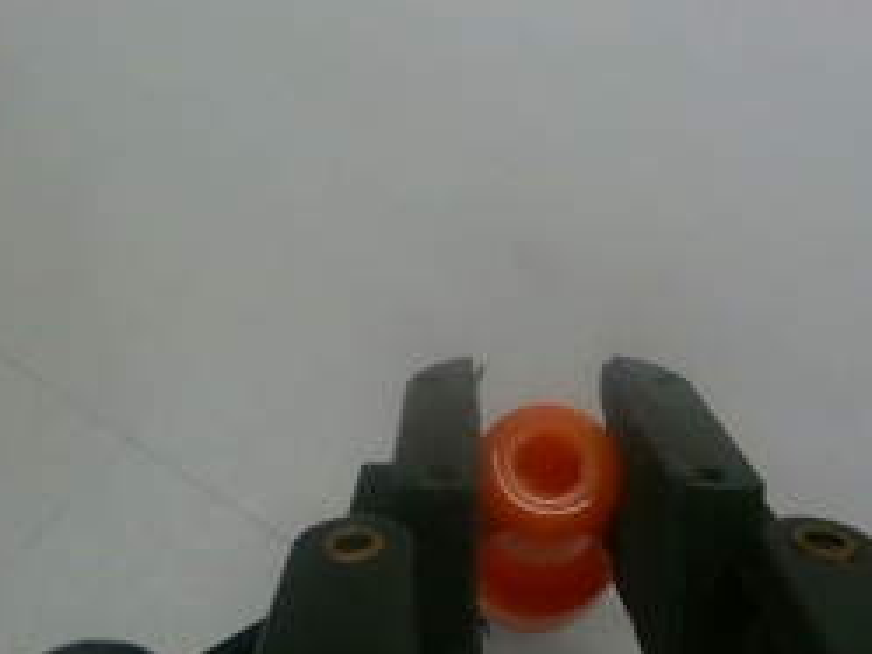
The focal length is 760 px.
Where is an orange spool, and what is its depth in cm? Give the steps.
Position in the image: (551, 459)
Endpoints: (546, 628), (553, 408)
Apparent span = sqrt((553 - 546)^2 + (628 - 408)^2) = 220 px
Actual span: about 2.8 cm
Distance from the camera = focal length * actual span / apparent span = 760 * 2.8 / 220 = 9.7 cm
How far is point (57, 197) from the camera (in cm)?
19.9
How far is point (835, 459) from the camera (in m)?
0.150
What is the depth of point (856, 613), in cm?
6.1
